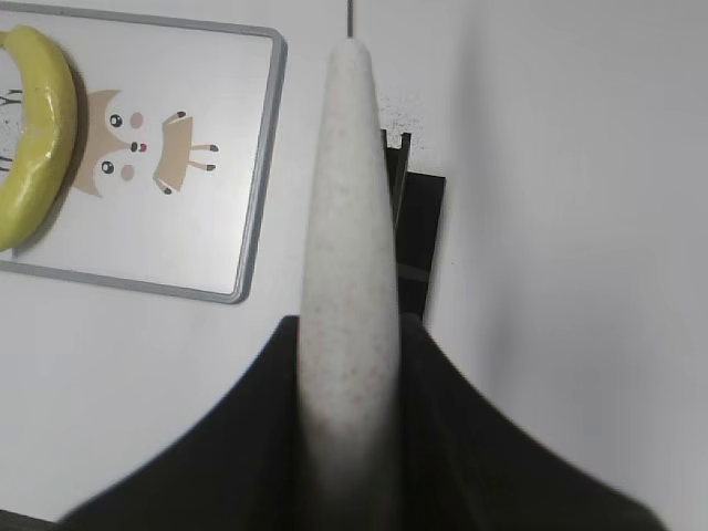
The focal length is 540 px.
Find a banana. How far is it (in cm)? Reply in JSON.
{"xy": [45, 148], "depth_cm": 41.6}
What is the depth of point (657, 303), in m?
0.407
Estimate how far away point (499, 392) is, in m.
0.413
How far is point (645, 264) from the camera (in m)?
0.409
